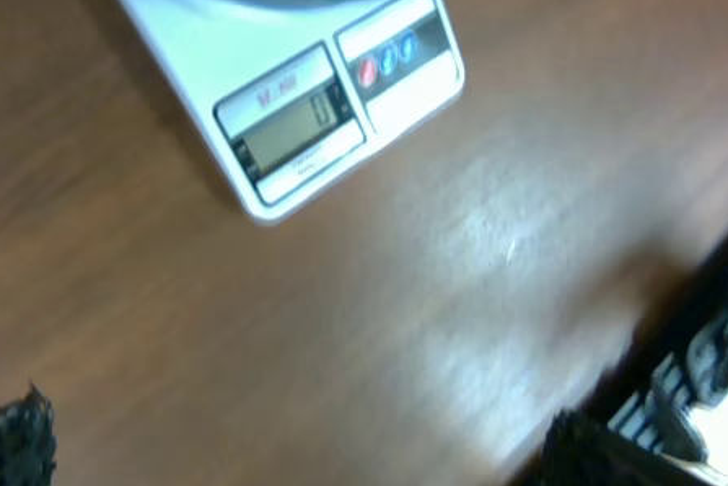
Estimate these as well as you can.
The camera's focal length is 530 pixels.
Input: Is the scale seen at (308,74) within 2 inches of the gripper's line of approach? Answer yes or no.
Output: Yes.
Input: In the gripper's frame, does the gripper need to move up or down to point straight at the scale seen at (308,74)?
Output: Up.
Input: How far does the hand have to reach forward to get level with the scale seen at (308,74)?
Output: ~199 millimetres.
